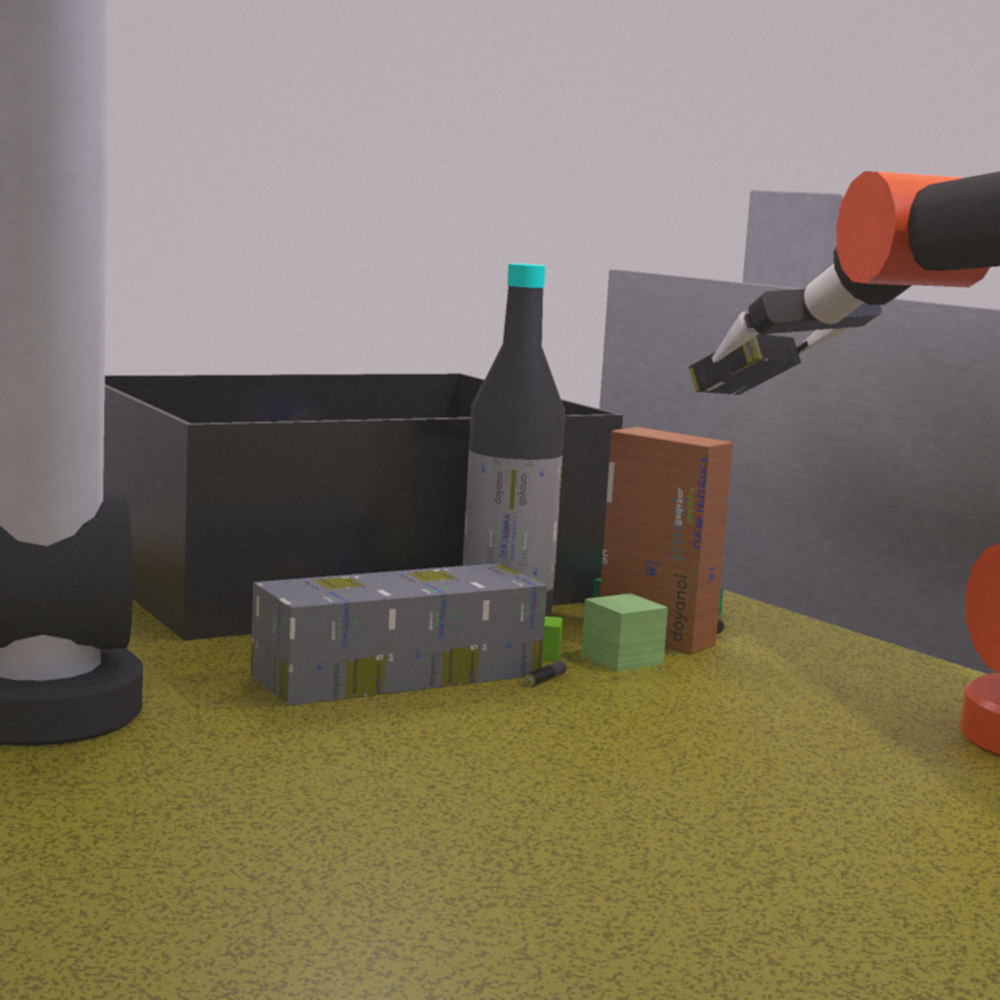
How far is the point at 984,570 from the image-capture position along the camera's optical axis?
3.481ft

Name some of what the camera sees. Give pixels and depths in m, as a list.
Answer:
- block [624,632]: 1.180 m

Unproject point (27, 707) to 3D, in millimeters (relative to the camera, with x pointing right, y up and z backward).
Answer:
(-291, -128, -949)

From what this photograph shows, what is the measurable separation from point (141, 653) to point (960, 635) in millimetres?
837

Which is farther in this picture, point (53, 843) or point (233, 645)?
point (233, 645)

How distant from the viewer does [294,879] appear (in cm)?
79.4

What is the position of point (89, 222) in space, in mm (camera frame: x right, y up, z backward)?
(-246, 167, -924)

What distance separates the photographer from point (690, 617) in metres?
1.24

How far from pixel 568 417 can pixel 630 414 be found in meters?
0.60

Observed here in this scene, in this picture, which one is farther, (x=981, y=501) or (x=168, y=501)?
(x=981, y=501)

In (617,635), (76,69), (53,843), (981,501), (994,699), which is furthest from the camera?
(981,501)

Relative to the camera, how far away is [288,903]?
76.7cm

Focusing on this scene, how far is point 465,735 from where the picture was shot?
3.355 ft

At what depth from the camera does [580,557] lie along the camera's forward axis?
137.2 centimetres

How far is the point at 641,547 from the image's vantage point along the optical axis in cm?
125.7

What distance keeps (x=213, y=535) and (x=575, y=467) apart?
333 mm

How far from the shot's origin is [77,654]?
987 millimetres

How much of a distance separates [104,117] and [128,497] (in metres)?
0.45
